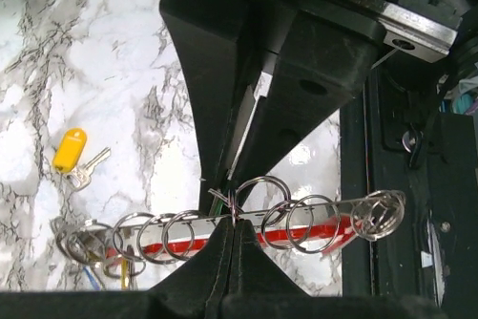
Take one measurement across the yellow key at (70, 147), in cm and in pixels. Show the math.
Real size ~ 4.7 cm
Endpoints: (60, 171), (79, 129)
Apparent size = sqrt((79 - 60)**2 + (171 - 129)**2) = 46 px
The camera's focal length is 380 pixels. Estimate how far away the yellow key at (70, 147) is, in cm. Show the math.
Depth = focal length * real size / apparent size = 380 * 4.7 / 46 = 38.8 cm
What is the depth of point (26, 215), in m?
0.35
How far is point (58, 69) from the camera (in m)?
0.40
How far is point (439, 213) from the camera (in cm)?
40.0
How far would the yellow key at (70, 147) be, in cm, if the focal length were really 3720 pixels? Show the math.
Depth = focal length * real size / apparent size = 3720 * 4.7 / 46 = 380.1 cm
